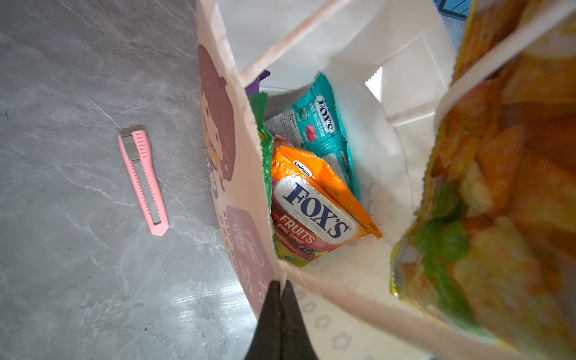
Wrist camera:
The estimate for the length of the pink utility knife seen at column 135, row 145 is 14cm.
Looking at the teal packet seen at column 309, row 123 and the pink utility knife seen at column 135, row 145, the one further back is the pink utility knife.
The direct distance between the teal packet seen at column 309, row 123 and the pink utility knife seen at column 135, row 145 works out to 24cm.
